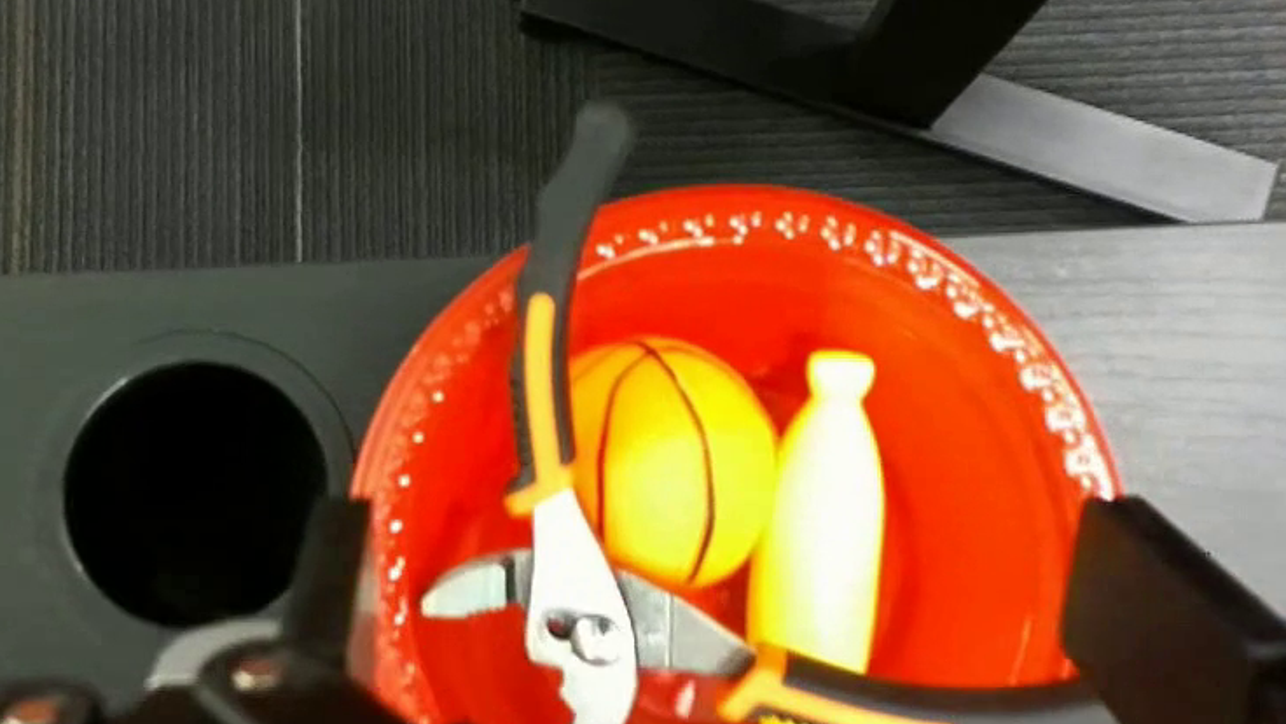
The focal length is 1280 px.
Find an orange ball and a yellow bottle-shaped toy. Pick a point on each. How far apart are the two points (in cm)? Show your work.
Orange ball: pixel (673, 462), depth: about 28.1 cm
Yellow bottle-shaped toy: pixel (822, 516), depth: about 29.2 cm
Gap in the image plane: about 3.8 cm
Depth gap = 29.2 - 28.1 = 1.1 cm
Distance = sqrt(gap in the image plane^2 + depth gap^2) = sqrt(3.8^2 + 1.1^2) = 4.0 cm
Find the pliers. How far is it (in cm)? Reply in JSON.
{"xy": [577, 602], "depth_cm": 27.9}
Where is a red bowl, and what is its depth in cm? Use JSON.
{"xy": [1014, 352], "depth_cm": 28.7}
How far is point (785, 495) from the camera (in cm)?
29.6
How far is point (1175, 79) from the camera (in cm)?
105.2
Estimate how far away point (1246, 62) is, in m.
1.049
